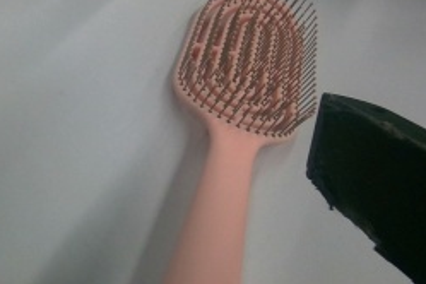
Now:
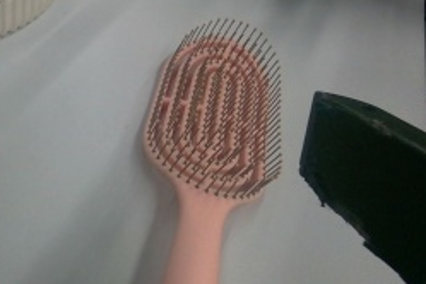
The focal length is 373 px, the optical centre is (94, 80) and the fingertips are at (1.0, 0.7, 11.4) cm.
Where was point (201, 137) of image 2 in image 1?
[232, 79]
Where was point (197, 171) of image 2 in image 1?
[228, 108]
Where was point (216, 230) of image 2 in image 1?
[246, 164]
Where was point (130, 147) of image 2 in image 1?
[160, 88]
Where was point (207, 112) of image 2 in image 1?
[240, 57]
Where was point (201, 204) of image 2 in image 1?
[231, 137]
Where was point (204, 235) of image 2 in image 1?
[235, 164]
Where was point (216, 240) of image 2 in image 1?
[246, 175]
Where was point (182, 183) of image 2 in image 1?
[213, 118]
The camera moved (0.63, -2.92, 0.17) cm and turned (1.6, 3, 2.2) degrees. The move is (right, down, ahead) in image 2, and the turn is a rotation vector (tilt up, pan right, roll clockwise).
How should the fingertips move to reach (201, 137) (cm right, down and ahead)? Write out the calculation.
Match in image 1: (232, 79)
Lens distortion: small
Corrected for the turn = (232, 79) rotated by (-1.6, -3, -2.2) degrees = (210, 85)
Disparity in y = 85 − 137 = -52 px
Pixels from centre = 85 − 80 = 5 px
Depth = (focal length × move down − pixels from centre × move ahead) / disparity = (373 × (-2.92) − 5 × 0.17) / (-52) = (-1089.16 − 0.85) / (-52) = -1090.01 / (-52) = 21.0 cm
Right of the camera = (x − centre x) × depth / focal length = (201 − 94) × 21.0 / 373 = 6.0 cm
Down from the camera = (y − centre y) × depth / focal length = (137 − 80) × 21.0 / 373 = 3.2 cm
Offset = (right, down, depth) − fingertips = (6.0, 3.2, 21.0) − (1.0, 0.7, 11.4) = (5.0, 2.5, 9.6) cm
If I closed now, would that point be between the fingertips? no
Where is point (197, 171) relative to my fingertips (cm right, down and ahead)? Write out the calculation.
Match in image 1: (228, 108)
Lens distortion: small
Corrected for the turn = (228, 108) rotated by (-1.6, -3, -2.2) degrees = (208, 113)
Disparity in y = 113 − 171 = -58 px
Pixels from centre = 113 − 80 = 33 px
Depth = (focal length × move down − pixels from centre × move ahead) / disparity = (373 × (-2.92) − 33 × 0.17) / (-58) = (-1089.16 − 5.61) / (-58) = -1094.77 / (-58) = 18.9 cm
Right of the camera = (x − centre x) × depth / focal length = (197 − 94) × 18.9 / 373 = 5.2 cm
Down from the camera = (y − centre y) × depth / focal length = (171 − 80) × 18.9 / 373 = 4.6 cm
Offset = (right, down, depth) − fingertips = (5.2, 4.6, 18.9) − (1.0, 0.7, 11.4) = (4.2, 3.9, 7.5) cm
If I closed now, would that point be between the fingertips? no
